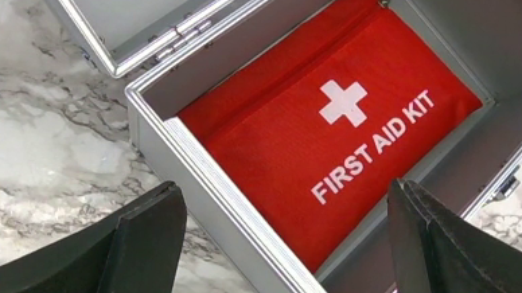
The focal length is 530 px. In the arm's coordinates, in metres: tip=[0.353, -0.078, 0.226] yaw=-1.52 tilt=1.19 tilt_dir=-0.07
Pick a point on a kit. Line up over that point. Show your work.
Kit: pixel (334, 26)
Spot straight below the gripper: (226, 230)
Gap right in the image ~ 0.084 m
Gap up in the image ~ 0.156 m
Image right, in the arm's axes = (cos(yaw), sin(yaw)) = (cos(-1.52), sin(-1.52)) = (0.051, -0.999)
Image up, in the arm's axes = (-sin(yaw), cos(yaw)) = (0.999, 0.051)
Move = gap right * image right + gap up * image up = 0.084 * (0.051, -0.999) + 0.156 * (0.999, 0.051) = (0.160, -0.076) m
New position = tip + move = (0.353, -0.078) + (0.160, -0.076) = (0.513, -0.154) m
Length of the move = sqrt(0.160**2 + (-0.076)**2) = 0.177 m
Already lined up (within 0.02 m)? 0.177 >= 0.02, so no
